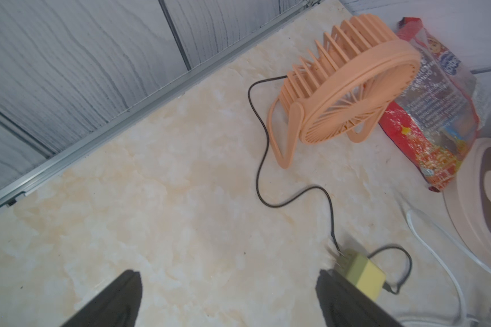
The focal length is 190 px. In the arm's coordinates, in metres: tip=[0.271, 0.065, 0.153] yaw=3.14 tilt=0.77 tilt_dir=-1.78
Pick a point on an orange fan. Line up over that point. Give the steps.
Orange fan: pixel (352, 83)
Going straight down, the gripper lands at: (197, 240)
Offset right in the picture ≈ 0.117 m
Offset up in the picture ≈ 0.125 m
Picture right, in the arm's axes = (cos(yaw), sin(yaw)) = (cos(3.14), sin(3.14)) = (-1.000, 0.002)
Picture up, in the arm's axes = (-sin(yaw), cos(yaw)) = (-0.002, -1.000)
Move = offset right × picture right + offset up × picture up = 0.117 × (-1.000, 0.002) + 0.125 × (-0.002, -1.000) = (-0.117, -0.125) m
Goal = tip + move = (0.271, 0.065) + (-0.117, -0.125) = (0.154, -0.060) m
Distance to move = √((-0.117)² + (-0.125)²) = 0.171 m
Lined up already (within 0.02 m)? 0.171 ≥ 0.02, so no
